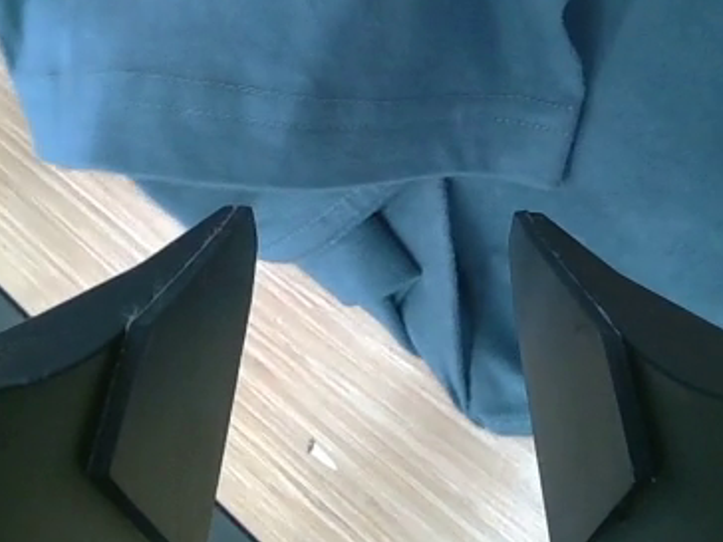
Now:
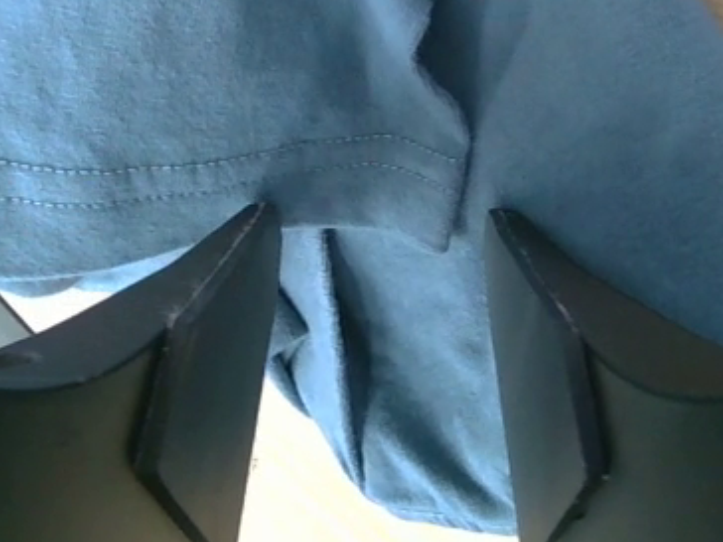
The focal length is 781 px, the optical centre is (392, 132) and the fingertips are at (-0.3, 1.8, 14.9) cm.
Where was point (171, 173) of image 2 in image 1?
[364, 107]
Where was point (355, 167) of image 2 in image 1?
[483, 122]
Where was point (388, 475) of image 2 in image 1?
[493, 391]
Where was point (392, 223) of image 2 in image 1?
[511, 167]
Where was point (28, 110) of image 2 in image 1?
[267, 46]
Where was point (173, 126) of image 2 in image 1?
[372, 66]
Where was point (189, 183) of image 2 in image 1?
[375, 118]
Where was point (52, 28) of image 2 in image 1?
out of view
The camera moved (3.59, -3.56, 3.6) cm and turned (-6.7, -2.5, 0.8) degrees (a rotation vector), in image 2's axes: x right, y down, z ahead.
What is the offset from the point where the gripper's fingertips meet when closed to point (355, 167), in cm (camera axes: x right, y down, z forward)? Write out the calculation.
In image 1: (483, 122)
Lens distortion: small
Without the rotation = (483, 122) rotated by (6.7, 2.5, -0.8) degrees = (518, 28)
Shift in x = 518 - 355 = 163 px
Pixels from centre = 518 - 392 = 126 px
Depth = (focal length * move right - pixels from centre * move ahead) / shift = (781 * 3.59 - 126 * 3.6) / 163 = (2803.79 - 453.6) / 163 = 2350.19 / 163 = 14.4 cm
Right of the camera = (x - centre x) * depth / focal length = (355 - 392) * 14.4 / 781 = -0.7 cm
Down from the camera = (y - centre y) * depth / focal length = (167 - 132) * 14.4 / 781 = 0.6 cm
From the fingertips = (right, down, depth) - fingertips = (-0.7, 0.6, 14.4) - (-0.3, 1.8, 14.9) = (-0.4, -1.2, -0.5) cm
Between the fingers? maybe
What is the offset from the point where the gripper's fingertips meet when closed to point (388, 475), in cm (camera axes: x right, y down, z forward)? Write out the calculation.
In image 1: (493, 391)
Lens distortion: small
Without the rotation = (493, 391) rotated by (6.7, 2.5, -0.8) degrees = (527, 293)
Shift in y = 293 - 475 = -182 px
Pixels from centre = 293 - 132 = 161 px
Depth = (focal length * move down - pixels from centre * move ahead) / shift = (781 * (-3.56) - 161 * 3.6) / (-182) = (-2780.36 - 579.6) / (-182) = -3359.96 / (-182) = 18.5 cm
Right of the camera = (x - centre x) * depth / focal length = (388 - 392) * 18.5 / 781 = -0.1 cm
Down from the camera = (y - centre y) * depth / focal length = (475 - 132) * 18.5 / 781 = 8.1 cm
From the fingertips = (right, down, depth) - fingertips = (-0.1, 8.1, 18.5) - (-0.3, 1.8, 14.9) = (0.2, 6.3, 3.6) cm
Between the fingers? no
